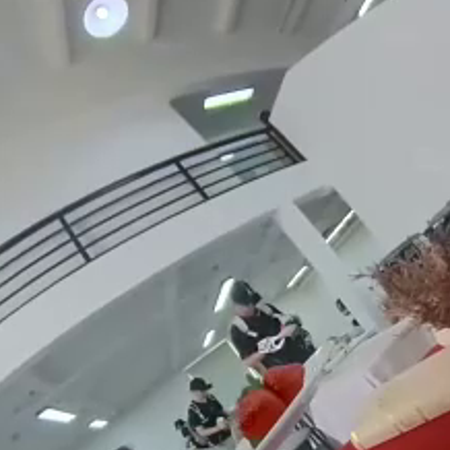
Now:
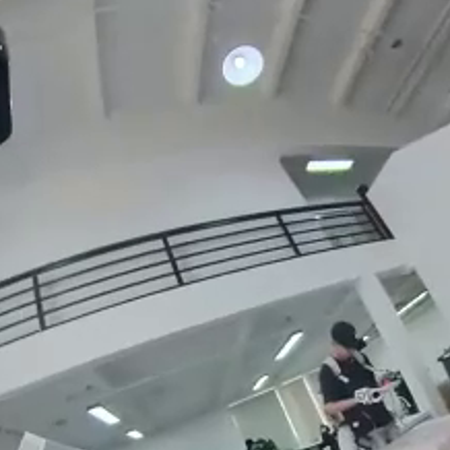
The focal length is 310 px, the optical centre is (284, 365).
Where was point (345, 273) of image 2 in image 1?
[261, 207]
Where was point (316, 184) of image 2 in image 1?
[216, 122]
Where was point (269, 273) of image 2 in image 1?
[179, 225]
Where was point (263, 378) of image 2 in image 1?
[210, 333]
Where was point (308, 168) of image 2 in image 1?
[205, 106]
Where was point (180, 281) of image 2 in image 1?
[87, 257]
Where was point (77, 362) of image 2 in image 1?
[6, 372]
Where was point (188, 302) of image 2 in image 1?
[101, 276]
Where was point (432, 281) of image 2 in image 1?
[353, 199]
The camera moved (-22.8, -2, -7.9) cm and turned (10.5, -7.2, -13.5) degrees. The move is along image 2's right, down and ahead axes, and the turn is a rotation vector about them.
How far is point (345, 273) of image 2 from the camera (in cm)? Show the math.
Match in image 1: (261, 207)
Lens distortion: too large to triangulate
Depth by eye ≈ 366.7 cm
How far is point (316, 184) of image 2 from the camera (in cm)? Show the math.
Match in image 1: (216, 122)
Lens distortion: too large to triangulate
Depth by eye ≈ 437.4 cm
